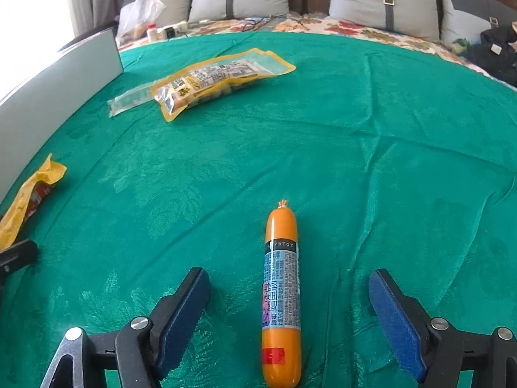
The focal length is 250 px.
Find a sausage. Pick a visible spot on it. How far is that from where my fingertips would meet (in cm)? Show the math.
Where the fingertips would meet: pixel (288, 275), depth ≈ 12.9 cm
Sausage: pixel (282, 292), depth ≈ 10.2 cm
Forward = object depth − fingertip depth = 10.2 − 12.9 = -2.7 cm
Right of the fingertips ≈ -0.3 cm
Down from the fingertips ≈ 0.0 cm
Total distance = √(forward² + right² + down²) = √((-2.7)² + (-0.3)² + 0.0²) = 2.7 cm
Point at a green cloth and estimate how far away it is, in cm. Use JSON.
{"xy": [408, 164], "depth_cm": 17.5}
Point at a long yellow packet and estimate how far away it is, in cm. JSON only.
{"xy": [196, 83], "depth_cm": 22.2}
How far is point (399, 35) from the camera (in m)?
0.828
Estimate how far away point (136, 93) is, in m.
0.241
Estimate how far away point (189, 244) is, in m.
0.134
